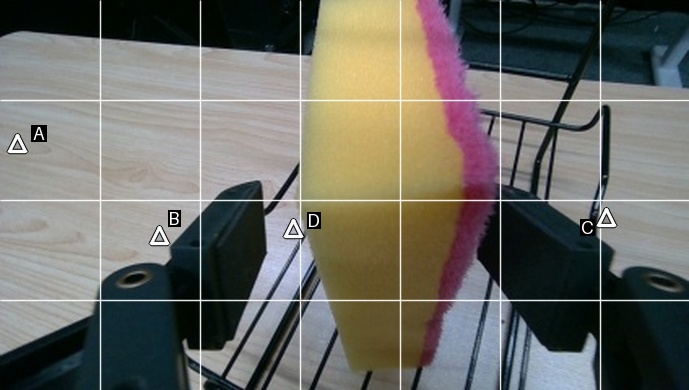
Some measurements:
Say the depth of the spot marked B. Depth: 23.3 cm.
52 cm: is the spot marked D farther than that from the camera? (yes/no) no
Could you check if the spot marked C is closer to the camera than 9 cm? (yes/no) no
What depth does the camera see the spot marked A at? Roughly 31.9 cm from the viewpoint.
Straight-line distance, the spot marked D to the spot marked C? Around 18.4 cm.
